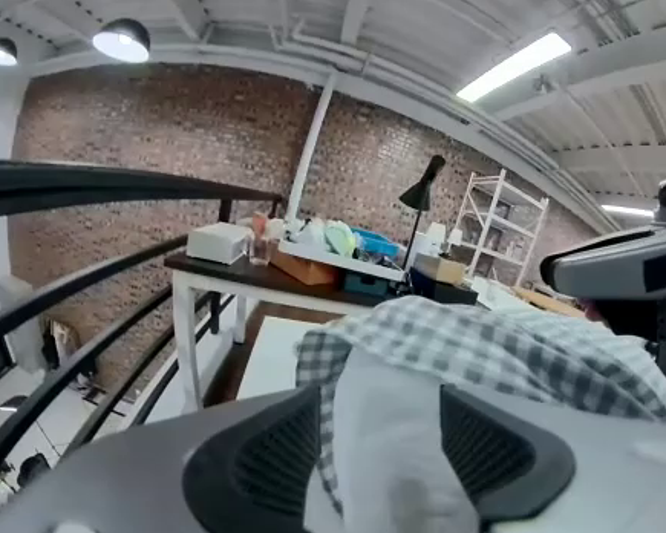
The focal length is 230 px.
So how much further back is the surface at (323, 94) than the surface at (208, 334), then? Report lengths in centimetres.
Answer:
100 cm
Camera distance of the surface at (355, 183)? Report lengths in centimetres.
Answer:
276 cm
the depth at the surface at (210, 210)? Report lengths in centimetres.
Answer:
275 cm
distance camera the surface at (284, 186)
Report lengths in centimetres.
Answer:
273 cm
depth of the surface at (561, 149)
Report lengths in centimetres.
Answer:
230 cm
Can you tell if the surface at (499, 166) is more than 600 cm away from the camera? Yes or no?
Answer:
no
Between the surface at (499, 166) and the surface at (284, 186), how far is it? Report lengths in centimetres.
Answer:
306 cm
